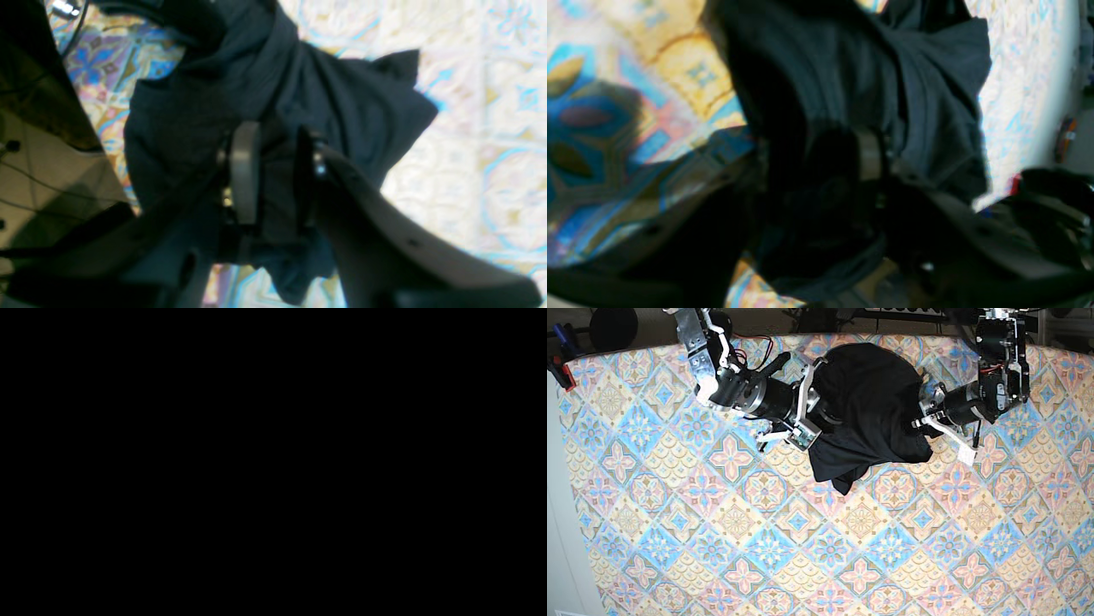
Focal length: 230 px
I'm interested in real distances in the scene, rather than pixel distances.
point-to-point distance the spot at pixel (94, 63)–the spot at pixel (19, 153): 125.8 cm
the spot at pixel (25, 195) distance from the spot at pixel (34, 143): 23.8 cm
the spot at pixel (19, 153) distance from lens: 105.8 cm
